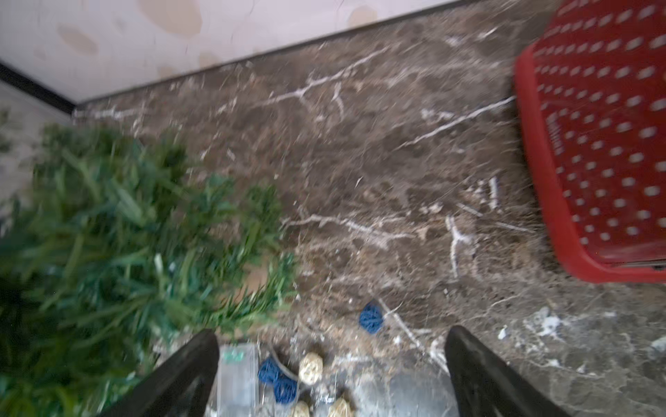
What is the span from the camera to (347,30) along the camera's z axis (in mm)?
446

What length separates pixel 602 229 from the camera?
0.200 metres

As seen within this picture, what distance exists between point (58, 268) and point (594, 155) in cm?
35.3

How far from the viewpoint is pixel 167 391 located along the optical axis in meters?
0.066

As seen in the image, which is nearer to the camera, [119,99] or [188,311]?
[188,311]

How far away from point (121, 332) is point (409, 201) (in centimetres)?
29.8

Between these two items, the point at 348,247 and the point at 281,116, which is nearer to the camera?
the point at 348,247

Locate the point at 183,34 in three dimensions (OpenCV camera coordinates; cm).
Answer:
(-29.4, -32.0, 46.1)

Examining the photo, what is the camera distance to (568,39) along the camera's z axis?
22.5 centimetres

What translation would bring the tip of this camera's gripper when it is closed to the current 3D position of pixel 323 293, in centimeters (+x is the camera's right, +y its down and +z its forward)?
(-1.1, 5.7, 21.7)

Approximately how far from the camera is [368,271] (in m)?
0.306

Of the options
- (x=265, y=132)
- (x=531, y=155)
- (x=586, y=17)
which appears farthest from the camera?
(x=265, y=132)

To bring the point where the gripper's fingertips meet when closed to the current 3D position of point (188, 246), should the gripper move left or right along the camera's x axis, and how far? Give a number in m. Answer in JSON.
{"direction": "left", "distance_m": 0.081}

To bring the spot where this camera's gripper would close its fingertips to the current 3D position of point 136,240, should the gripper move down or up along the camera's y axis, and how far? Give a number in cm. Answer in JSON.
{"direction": "up", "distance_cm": 3.6}

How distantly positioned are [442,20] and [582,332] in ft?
1.424

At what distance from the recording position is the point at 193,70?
1.739 feet

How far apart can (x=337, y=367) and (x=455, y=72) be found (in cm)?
41.8

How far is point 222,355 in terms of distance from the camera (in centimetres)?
31.7

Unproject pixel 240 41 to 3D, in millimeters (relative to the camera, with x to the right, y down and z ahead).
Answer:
(-188, -316, 476)

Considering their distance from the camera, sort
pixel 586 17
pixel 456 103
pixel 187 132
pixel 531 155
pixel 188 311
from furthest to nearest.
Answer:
pixel 187 132 → pixel 456 103 → pixel 531 155 → pixel 586 17 → pixel 188 311

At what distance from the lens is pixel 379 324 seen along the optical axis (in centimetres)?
27.0

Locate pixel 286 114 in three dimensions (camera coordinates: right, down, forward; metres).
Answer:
(-0.079, -0.150, 0.407)

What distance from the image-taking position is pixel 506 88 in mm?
324

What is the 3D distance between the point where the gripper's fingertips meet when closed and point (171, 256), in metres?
0.093

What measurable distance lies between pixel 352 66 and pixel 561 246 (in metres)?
0.368

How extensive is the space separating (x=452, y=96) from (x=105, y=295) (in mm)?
412

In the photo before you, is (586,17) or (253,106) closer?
(586,17)
